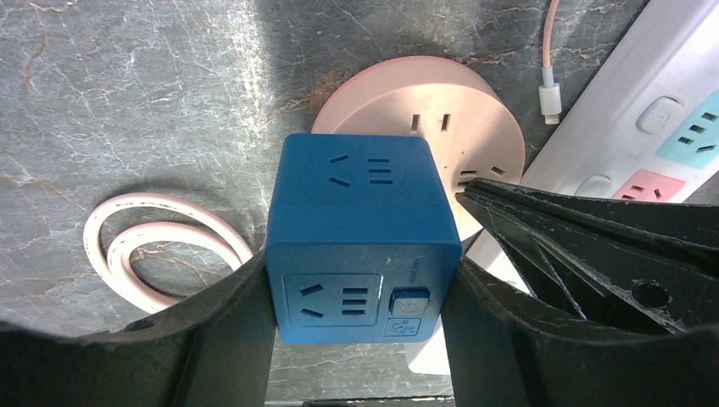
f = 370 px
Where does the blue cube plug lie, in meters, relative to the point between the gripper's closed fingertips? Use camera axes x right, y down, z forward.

0.001, -0.006, -0.045

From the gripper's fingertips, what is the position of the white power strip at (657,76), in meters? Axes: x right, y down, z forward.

0.120, -0.070, -0.003

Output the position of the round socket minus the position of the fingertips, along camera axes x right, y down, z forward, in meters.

0.023, -0.060, -0.008

